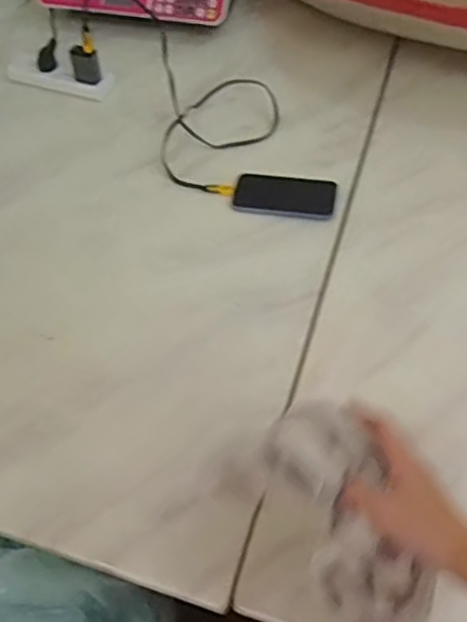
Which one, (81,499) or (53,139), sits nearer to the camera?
(81,499)

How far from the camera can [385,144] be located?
900 millimetres

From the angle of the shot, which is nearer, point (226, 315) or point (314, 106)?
point (226, 315)

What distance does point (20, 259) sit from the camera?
2.710 ft

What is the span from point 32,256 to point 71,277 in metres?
0.083

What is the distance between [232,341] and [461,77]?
608 mm

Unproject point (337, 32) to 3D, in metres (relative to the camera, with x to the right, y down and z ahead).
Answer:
(0.185, -0.497, 1.076)

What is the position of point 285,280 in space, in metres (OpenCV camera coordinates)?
(0.067, -0.040, 0.780)

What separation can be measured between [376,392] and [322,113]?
51.7cm

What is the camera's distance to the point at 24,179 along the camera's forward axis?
0.924 m

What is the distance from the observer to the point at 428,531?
440 millimetres

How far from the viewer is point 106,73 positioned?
1001mm

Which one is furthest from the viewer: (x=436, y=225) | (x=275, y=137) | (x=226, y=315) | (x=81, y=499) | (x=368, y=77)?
(x=368, y=77)

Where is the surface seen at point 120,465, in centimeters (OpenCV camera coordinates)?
(-12.3, 16.8, 65.7)

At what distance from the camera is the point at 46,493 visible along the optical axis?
0.647m

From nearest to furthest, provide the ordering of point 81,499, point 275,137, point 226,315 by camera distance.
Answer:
1. point 81,499
2. point 226,315
3. point 275,137

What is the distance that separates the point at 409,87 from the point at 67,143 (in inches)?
21.87

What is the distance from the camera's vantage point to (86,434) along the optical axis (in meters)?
0.677

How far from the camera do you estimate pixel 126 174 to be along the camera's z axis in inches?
36.03

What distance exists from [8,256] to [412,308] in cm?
54.6

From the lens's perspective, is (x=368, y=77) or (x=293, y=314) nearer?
(x=293, y=314)

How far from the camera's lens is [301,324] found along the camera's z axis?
2.481 feet

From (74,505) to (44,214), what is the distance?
43.2 cm
